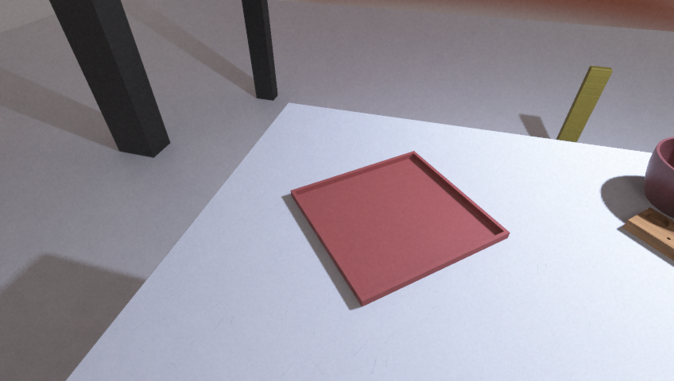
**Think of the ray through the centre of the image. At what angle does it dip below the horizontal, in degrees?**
41°

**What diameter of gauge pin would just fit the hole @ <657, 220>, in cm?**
3 centimetres

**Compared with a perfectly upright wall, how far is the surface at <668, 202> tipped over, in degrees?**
19°

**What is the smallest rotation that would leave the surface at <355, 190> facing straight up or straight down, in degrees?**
0°

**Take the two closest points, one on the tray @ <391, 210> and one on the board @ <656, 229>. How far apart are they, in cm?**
20 centimetres

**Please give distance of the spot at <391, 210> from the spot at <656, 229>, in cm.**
41 centimetres

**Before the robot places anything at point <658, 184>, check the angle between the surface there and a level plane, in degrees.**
77°

